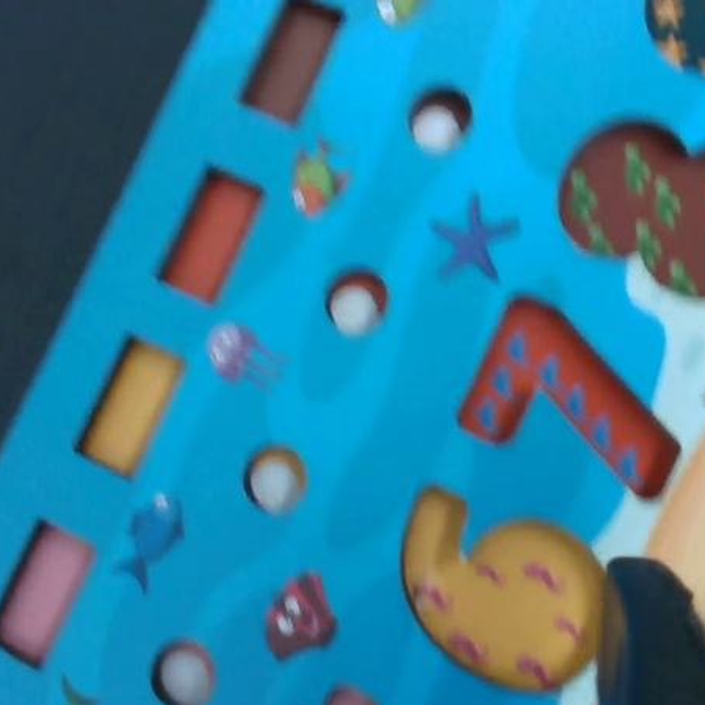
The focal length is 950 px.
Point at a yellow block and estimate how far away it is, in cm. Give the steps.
Pixel: (144, 376)
Endpoints: (103, 464), (159, 350)
Apparent size = sqrt((159 - 103)^2 + (464 - 350)^2) = 127 px
Actual size ≈ 2.5 cm
Distance from the camera = focal length * actual size / apparent size = 950 * 2.5 / 127 = 18.7 cm
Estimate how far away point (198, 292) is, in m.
0.189
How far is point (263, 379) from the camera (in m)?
0.182
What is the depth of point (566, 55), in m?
0.181
